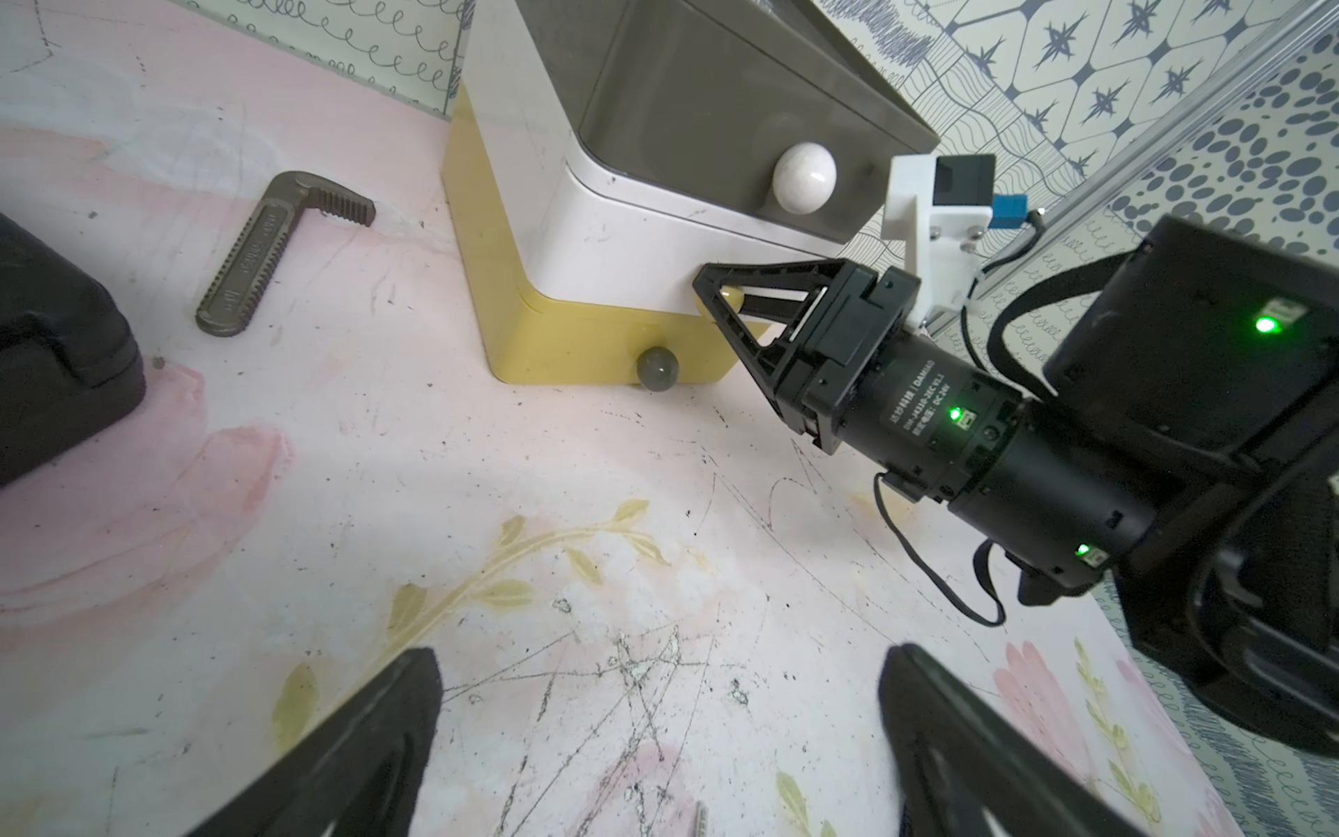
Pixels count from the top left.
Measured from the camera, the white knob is 212 millimeters away.
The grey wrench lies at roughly 278 millimeters from the camera.
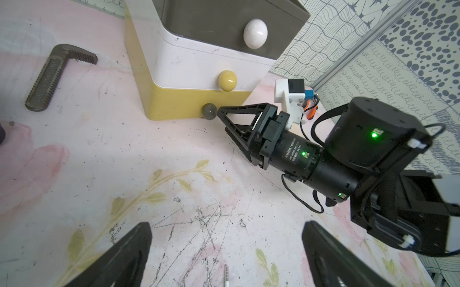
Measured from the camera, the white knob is 186 millimeters away.
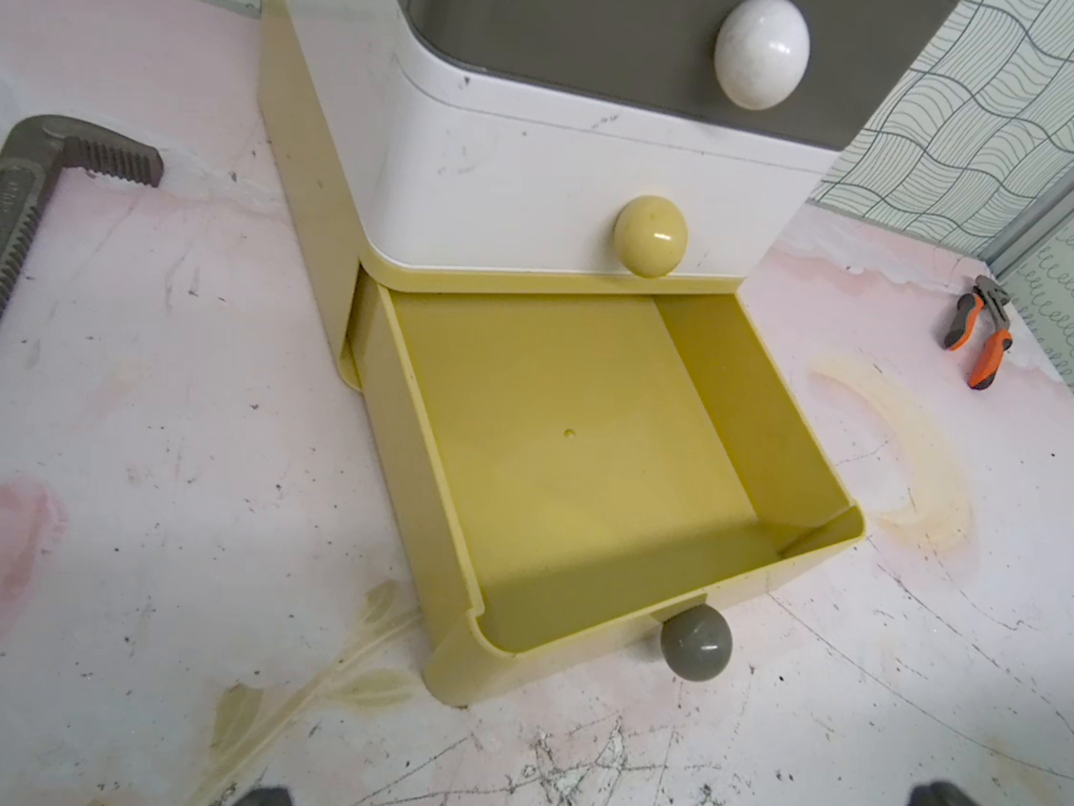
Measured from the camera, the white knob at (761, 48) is 192 millimeters away.
